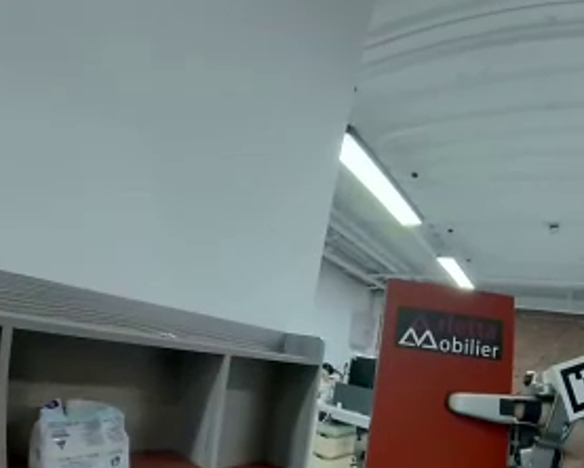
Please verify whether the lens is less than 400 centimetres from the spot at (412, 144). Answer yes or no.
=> Yes.
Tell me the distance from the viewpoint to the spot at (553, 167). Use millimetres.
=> About 2025 millimetres.
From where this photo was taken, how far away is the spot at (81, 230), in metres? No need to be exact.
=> About 0.49 metres.
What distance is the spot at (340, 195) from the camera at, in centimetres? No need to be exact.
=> About 347 centimetres.
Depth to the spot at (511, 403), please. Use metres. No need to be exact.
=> About 0.25 metres.
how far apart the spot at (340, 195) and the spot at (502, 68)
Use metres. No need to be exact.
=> About 2.09 metres.
